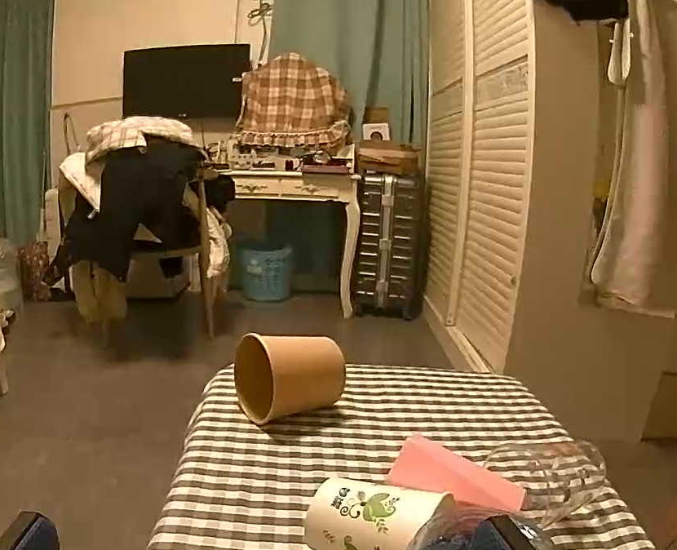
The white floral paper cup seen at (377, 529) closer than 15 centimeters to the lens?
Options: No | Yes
No
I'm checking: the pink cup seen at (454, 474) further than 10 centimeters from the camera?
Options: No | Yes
Yes
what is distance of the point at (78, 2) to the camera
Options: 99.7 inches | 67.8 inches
99.7 inches
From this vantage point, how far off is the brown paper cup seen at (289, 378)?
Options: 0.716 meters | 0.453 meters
0.453 meters
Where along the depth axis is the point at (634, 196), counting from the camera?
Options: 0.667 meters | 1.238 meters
1.238 meters
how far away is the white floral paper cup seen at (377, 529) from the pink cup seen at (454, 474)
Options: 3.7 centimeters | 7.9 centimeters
7.9 centimeters
